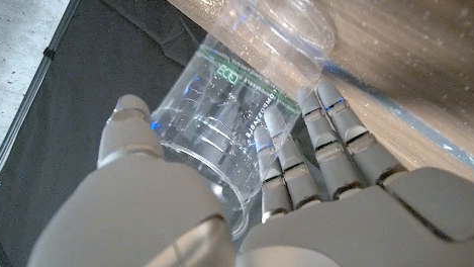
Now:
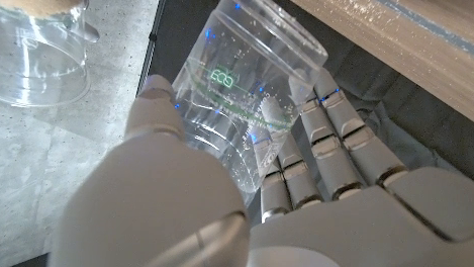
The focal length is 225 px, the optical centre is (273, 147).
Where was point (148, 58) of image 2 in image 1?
[38, 76]
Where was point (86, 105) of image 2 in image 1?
out of view
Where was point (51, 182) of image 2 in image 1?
out of view
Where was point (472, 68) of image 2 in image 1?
[356, 101]
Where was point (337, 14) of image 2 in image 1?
[248, 49]
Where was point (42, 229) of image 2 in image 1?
out of view
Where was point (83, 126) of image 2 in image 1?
out of view
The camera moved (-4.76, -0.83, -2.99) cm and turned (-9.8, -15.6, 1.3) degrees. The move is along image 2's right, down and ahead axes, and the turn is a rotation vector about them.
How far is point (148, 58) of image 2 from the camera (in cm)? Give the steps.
Same point in image 1: (38, 76)
Lens distortion: small, but non-square pixels can throw off triangulation
Depth by eye ≈ 87.1 cm
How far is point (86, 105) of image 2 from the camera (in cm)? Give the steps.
Same point in image 1: out of view, so can't triangulate
Depth by eye ≈ 86.8 cm
